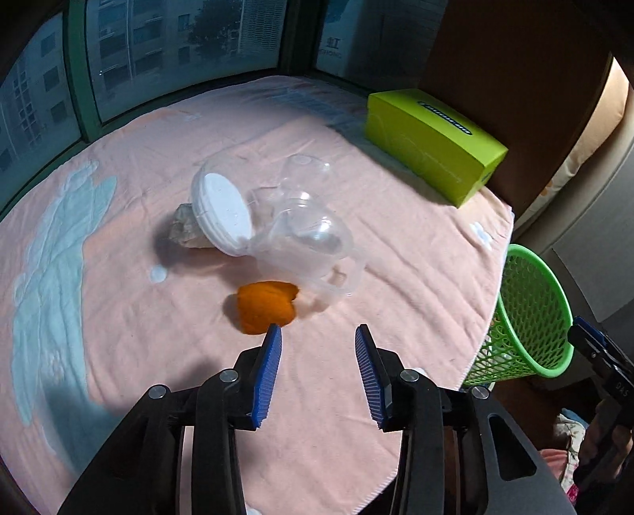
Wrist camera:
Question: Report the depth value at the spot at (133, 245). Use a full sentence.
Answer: The spot at (133, 245) has a depth from the camera of 0.203m.

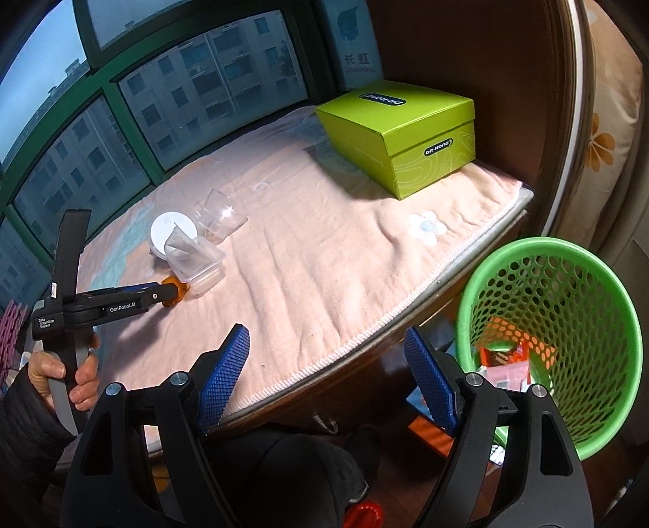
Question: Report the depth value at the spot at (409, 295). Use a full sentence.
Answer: The spot at (409, 295) has a depth from the camera of 0.192m.

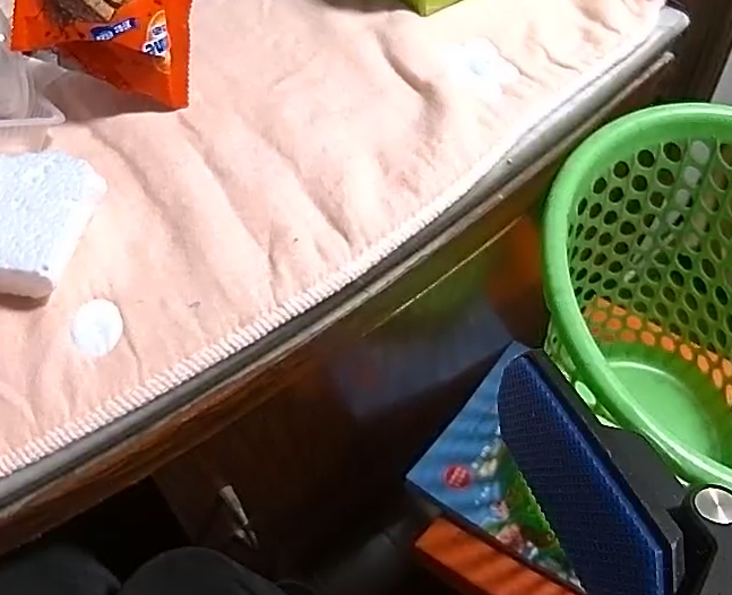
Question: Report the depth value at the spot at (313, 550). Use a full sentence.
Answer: The spot at (313, 550) has a depth from the camera of 0.723m.

